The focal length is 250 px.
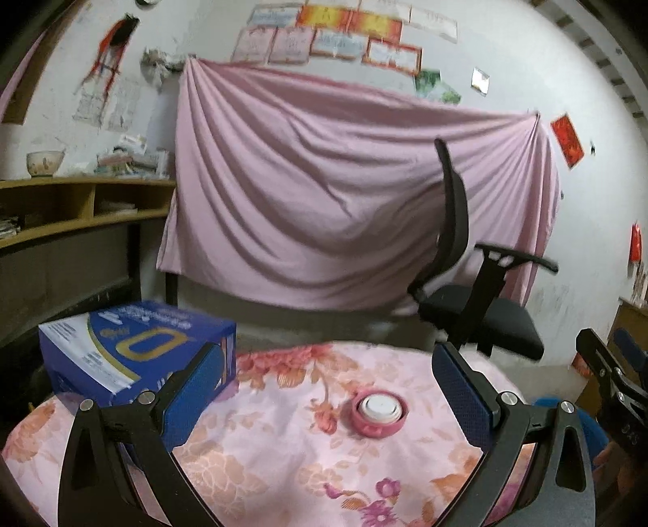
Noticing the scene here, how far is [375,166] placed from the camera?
3.042ft

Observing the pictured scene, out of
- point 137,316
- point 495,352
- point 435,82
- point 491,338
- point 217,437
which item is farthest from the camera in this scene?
point 495,352

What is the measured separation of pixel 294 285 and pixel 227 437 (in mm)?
875

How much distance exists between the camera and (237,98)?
836 mm

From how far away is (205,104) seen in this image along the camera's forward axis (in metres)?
0.82

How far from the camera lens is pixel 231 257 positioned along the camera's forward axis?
988 mm

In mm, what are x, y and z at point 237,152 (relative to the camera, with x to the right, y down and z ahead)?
(-358, -495, 890)

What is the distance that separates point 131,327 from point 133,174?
86.2cm

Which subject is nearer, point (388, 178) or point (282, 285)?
point (388, 178)

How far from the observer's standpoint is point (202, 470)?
12.3cm

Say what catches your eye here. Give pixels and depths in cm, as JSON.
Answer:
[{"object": "floral cloth", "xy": [283, 453], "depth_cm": 15.8}, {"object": "pink tape roll", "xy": [379, 411], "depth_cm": 20.3}, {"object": "blue box", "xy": [134, 348], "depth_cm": 14.2}]

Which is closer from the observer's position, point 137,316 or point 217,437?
point 217,437

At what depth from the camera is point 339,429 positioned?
201 millimetres

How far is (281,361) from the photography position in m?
0.29

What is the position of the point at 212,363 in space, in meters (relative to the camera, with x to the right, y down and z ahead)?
(-0.048, 0.039, 0.095)

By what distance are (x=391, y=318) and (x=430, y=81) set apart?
3.855ft

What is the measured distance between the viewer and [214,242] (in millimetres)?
967

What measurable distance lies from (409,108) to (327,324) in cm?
103.4
